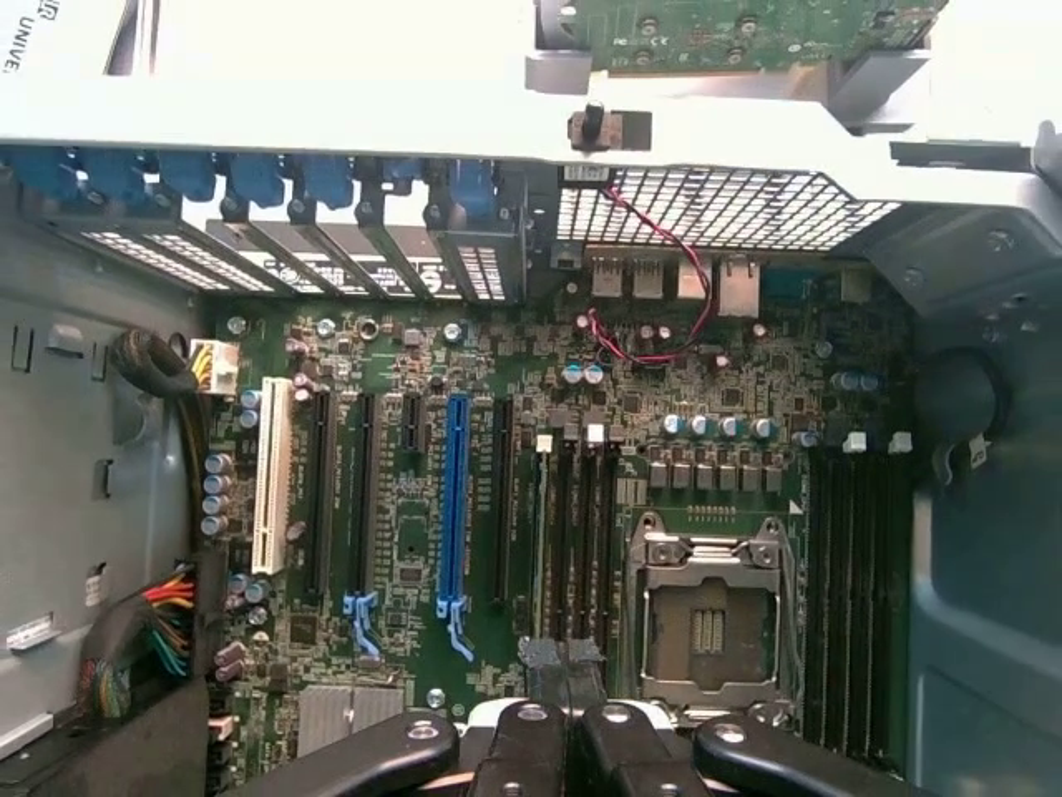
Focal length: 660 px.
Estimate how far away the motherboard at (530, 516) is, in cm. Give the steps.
True span ≈ 31.1 cm
Edge pixels: (204, 528), (892, 503)
Span in the image = √((892 − 204)² + (528 − 503)²) = 688 px
Depth = focal length × true span / span in the image = 660 × 31.1 / 688 = 29.8 cm
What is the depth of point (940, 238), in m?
0.213
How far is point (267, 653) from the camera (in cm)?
29.5
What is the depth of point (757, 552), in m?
0.291
